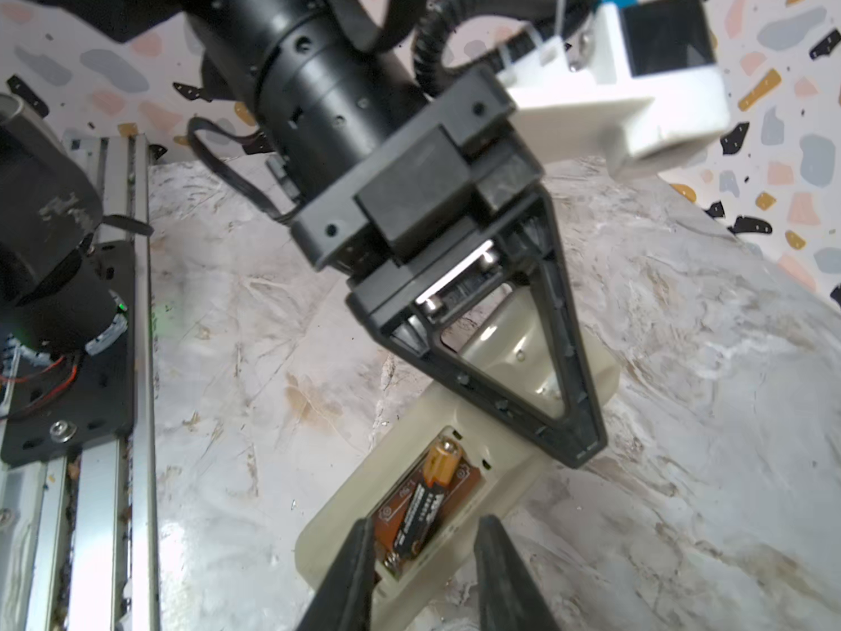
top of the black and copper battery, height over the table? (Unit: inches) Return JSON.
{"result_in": 6.1}
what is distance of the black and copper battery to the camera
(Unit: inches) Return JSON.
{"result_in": 5.1}
